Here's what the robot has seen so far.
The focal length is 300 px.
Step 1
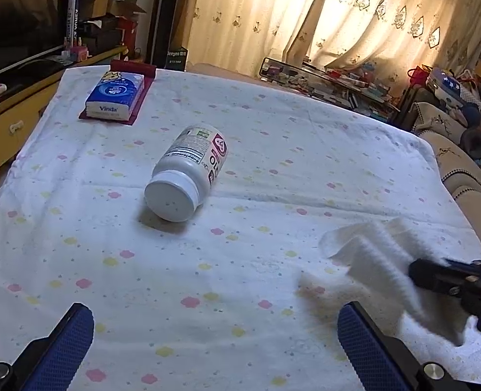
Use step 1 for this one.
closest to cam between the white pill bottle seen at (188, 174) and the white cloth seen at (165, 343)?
white cloth

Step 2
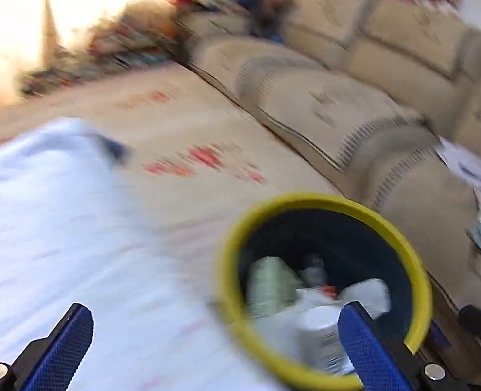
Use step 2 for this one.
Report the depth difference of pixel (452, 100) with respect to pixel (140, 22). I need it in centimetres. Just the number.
-116.2

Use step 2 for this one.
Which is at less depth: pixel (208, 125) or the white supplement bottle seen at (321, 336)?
white supplement bottle seen at (321, 336)

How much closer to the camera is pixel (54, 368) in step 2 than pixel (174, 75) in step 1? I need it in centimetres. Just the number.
35.1

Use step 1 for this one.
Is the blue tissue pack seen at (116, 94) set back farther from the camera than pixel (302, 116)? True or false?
false

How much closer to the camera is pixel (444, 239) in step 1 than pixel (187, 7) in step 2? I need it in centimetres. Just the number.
162.5

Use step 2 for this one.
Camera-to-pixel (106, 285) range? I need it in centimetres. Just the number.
19.6

